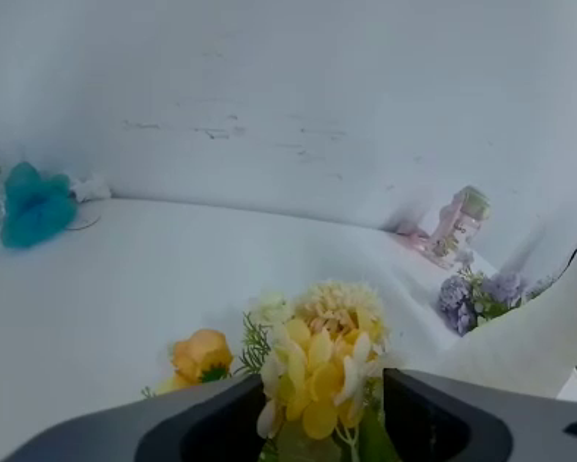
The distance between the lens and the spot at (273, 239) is 346 mm.
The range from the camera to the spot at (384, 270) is 344 mm.
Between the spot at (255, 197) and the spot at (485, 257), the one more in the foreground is the spot at (255, 197).
